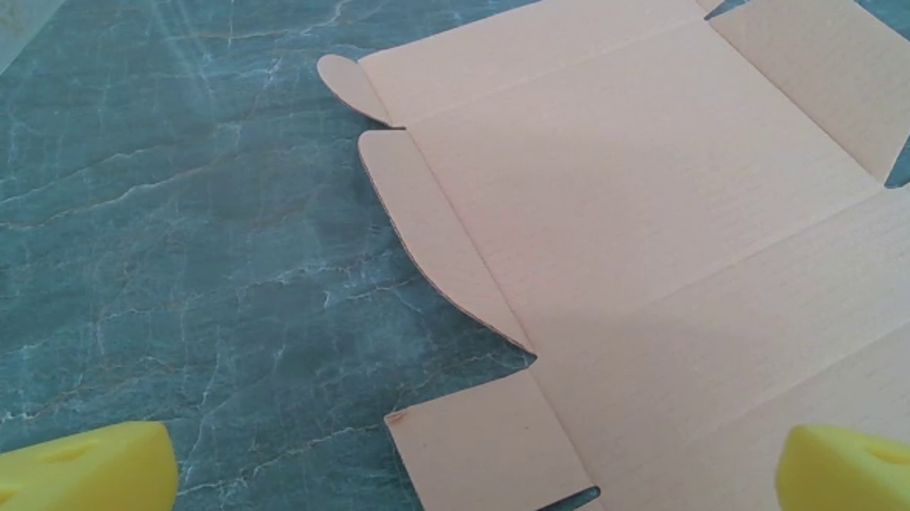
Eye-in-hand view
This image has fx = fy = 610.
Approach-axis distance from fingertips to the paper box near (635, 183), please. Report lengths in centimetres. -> I'd say 13.5 centimetres.
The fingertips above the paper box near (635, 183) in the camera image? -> No.
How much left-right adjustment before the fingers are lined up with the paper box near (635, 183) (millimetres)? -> Close to 57 millimetres right.
